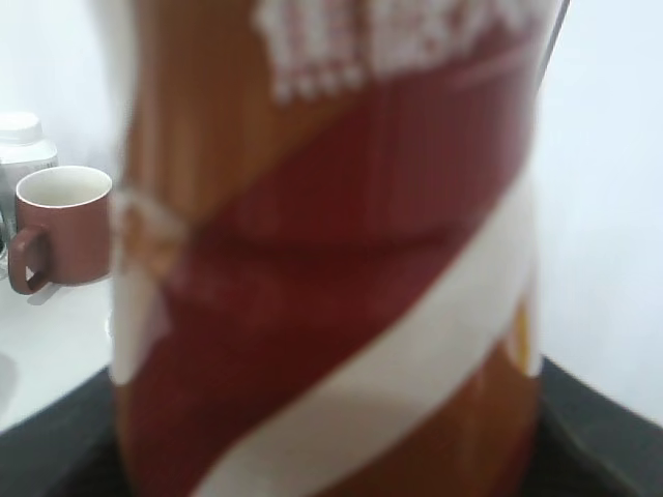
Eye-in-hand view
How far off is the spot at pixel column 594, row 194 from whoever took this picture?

The camera is 430 millimeters from the spot at pixel column 594, row 194.

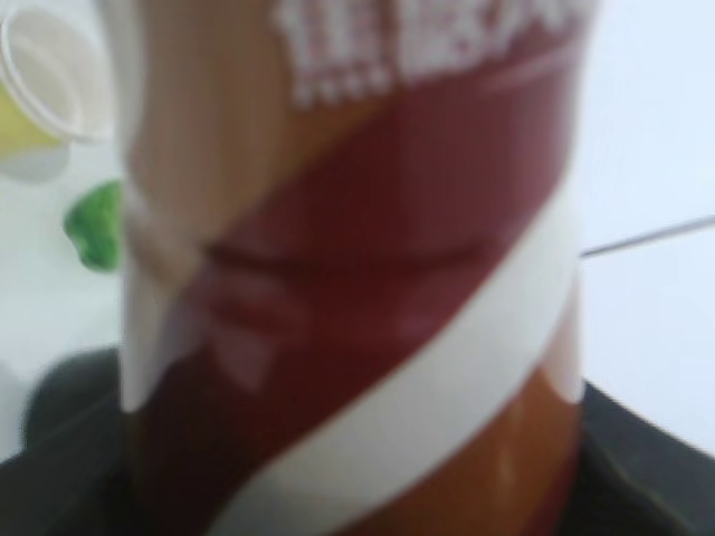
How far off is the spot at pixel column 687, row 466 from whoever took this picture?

The camera is 68 millimeters from the spot at pixel column 687, row 466.

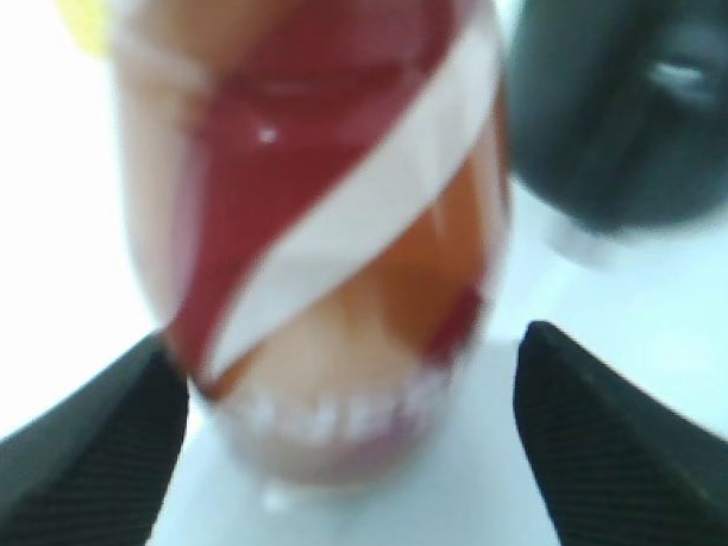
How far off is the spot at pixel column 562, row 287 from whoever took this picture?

The camera is 199 millimeters from the spot at pixel column 562, row 287.

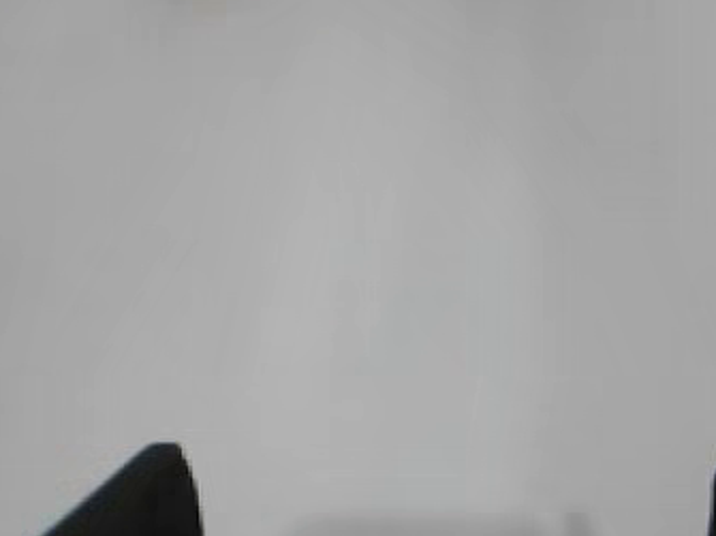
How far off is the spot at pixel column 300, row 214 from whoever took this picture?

The camera is 328 millimeters from the spot at pixel column 300, row 214.

